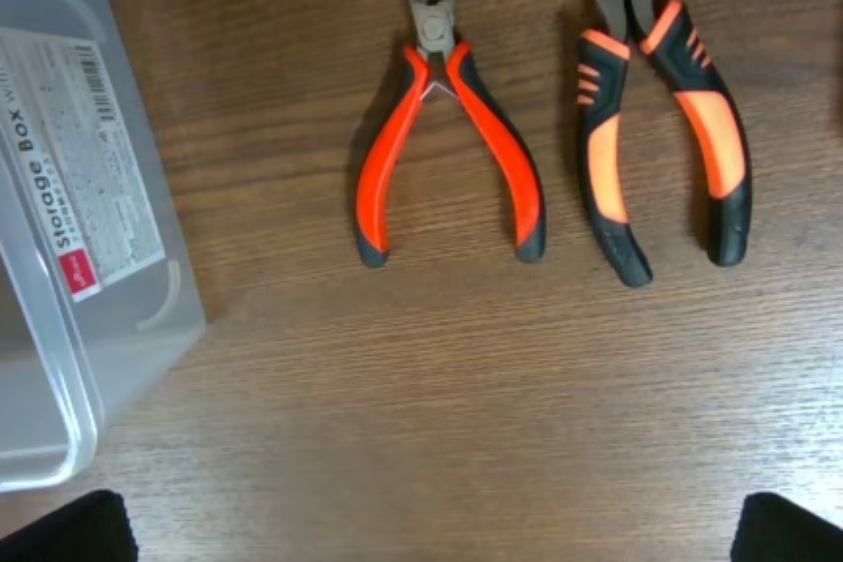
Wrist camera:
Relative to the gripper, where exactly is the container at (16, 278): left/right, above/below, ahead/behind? left by 11.4 centimetres; up by 0.4 centimetres; forward by 8.5 centimetres
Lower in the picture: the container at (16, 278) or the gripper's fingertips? the gripper's fingertips
